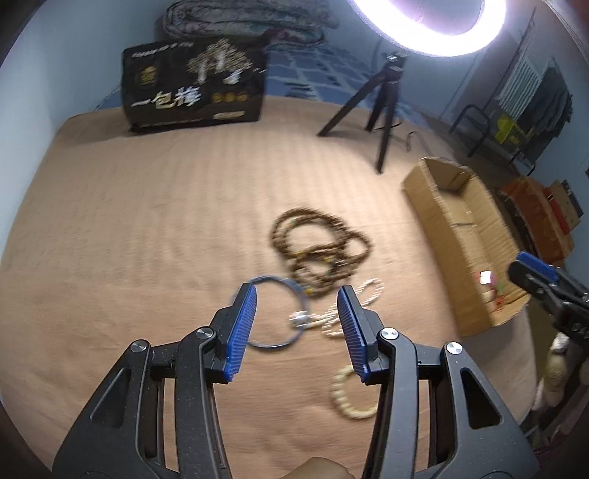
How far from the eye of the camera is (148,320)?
165 millimetres

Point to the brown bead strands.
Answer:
(319,251)

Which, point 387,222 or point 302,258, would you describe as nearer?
point 302,258

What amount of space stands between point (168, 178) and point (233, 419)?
279 mm

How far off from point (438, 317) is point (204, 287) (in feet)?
0.88

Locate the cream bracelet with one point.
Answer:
(341, 396)

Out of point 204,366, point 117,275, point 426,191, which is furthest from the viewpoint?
point 426,191

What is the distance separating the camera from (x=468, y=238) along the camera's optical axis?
1.004 feet

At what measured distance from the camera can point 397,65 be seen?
0.801 ft

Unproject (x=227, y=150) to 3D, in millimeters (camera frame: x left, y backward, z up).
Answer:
(97, -301, 117)

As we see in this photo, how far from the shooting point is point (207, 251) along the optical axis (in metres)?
0.22

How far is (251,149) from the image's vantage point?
1.020 ft

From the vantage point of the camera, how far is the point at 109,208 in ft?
0.69

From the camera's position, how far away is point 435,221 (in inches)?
10.07

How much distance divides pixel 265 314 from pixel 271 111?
0.35m

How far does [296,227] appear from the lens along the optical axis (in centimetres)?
25.3

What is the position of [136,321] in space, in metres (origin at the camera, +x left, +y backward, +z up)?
(0.148, -0.161, -0.083)

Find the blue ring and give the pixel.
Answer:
(291, 286)

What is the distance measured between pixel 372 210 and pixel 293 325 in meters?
0.18

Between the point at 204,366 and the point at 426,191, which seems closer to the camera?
the point at 204,366
